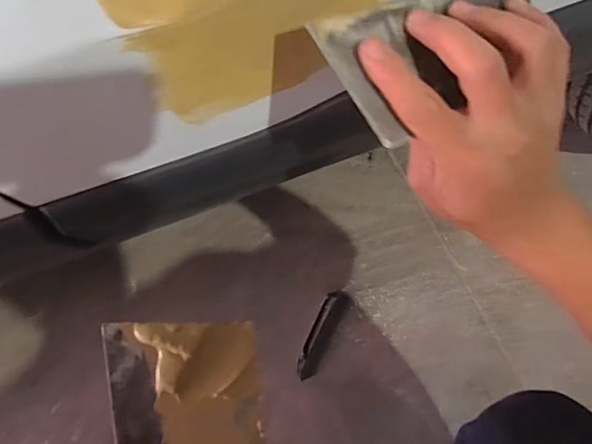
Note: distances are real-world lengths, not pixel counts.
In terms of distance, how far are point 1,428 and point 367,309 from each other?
601mm

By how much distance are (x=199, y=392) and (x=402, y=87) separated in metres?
0.188

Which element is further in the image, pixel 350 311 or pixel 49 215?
pixel 350 311

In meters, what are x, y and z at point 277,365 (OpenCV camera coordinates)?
(-0.031, 0.242, 0.767)

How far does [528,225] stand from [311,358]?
0.518m

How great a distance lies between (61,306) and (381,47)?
0.725 metres

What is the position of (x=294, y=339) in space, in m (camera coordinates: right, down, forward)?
(-0.003, 0.203, 0.780)

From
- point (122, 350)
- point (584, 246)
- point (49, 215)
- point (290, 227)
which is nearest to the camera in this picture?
point (122, 350)

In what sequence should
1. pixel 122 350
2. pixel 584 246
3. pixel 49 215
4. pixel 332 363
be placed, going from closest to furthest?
pixel 122 350
pixel 584 246
pixel 49 215
pixel 332 363

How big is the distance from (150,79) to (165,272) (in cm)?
60.2

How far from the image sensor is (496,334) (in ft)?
2.553

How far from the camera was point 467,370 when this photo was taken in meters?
0.759

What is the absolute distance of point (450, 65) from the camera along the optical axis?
22.9cm

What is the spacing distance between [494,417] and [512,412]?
0.053 ft

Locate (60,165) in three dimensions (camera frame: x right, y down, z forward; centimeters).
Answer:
(-15.1, -3.6, 29.2)

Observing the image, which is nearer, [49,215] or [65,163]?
[65,163]

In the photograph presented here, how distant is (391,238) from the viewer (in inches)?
32.94

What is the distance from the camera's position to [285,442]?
71.6cm

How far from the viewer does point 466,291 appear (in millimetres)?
808

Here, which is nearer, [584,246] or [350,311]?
[584,246]

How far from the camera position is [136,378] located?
0.737 ft

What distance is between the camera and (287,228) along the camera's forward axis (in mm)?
840

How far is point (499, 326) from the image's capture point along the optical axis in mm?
780
